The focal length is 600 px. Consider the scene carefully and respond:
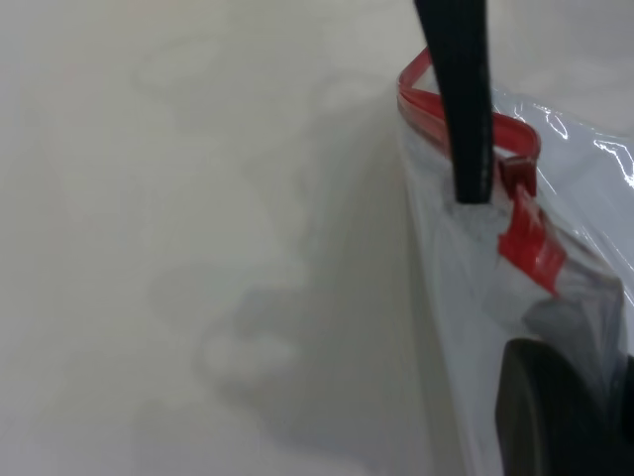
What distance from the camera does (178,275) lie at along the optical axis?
0.313 metres

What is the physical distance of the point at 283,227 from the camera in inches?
13.01

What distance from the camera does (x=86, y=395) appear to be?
0.276 metres

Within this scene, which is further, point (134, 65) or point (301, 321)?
point (134, 65)

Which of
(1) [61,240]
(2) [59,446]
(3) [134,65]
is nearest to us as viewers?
(2) [59,446]

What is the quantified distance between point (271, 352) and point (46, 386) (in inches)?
4.05

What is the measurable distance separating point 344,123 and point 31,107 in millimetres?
201

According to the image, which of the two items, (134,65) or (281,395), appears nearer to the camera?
(281,395)

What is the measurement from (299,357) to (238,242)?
0.250 feet

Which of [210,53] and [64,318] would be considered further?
[210,53]

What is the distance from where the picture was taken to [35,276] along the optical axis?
317 mm

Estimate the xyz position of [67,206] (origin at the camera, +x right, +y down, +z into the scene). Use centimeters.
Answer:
(-14.4, -2.2, 34.3)

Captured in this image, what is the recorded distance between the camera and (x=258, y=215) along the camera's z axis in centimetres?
33.6

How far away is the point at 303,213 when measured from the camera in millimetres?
335

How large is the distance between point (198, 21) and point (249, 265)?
221mm

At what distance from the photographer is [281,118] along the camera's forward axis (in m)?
0.382

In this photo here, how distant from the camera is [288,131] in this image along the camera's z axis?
37.4cm

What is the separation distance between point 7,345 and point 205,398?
102 mm

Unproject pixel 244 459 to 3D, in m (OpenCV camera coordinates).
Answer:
(-0.033, 0.089, 0.254)

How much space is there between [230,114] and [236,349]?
0.542 feet

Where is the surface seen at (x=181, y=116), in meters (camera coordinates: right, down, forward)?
(-0.090, -0.081, 0.385)

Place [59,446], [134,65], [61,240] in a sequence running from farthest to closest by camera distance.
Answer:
[134,65] → [61,240] → [59,446]

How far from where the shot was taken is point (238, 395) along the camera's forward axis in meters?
0.274
